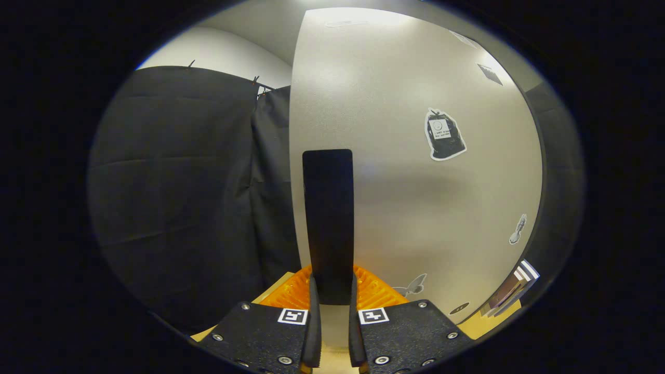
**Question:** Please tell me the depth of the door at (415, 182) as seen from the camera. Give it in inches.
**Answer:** Looks like 5.2 in.

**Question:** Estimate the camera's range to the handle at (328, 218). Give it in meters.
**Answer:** The handle at (328, 218) sits about 0.110 m away.

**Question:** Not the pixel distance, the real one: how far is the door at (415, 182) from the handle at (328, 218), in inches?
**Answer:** It's about 3.2 in.

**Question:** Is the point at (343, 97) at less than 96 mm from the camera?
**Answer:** no

